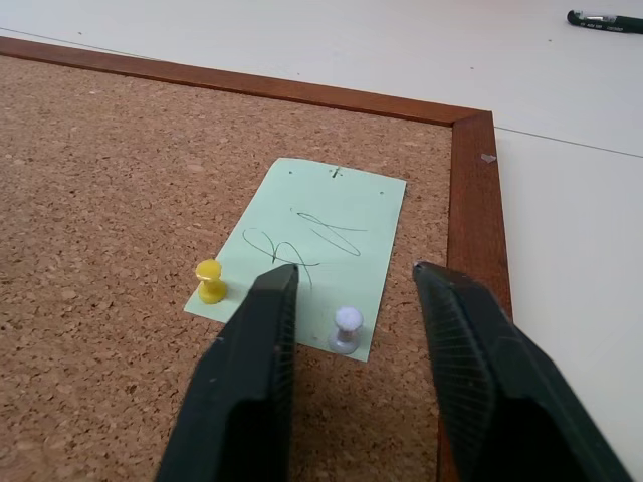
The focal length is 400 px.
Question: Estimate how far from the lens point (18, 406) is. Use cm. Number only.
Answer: 8.6

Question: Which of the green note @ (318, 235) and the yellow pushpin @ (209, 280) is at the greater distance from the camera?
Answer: green note

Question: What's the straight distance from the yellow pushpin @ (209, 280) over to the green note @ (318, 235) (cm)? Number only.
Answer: 4.1

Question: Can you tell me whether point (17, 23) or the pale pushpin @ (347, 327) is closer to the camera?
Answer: pale pushpin @ (347, 327)

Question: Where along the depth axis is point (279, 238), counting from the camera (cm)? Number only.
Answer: 12.5

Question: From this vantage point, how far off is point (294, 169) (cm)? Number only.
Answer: 15.1

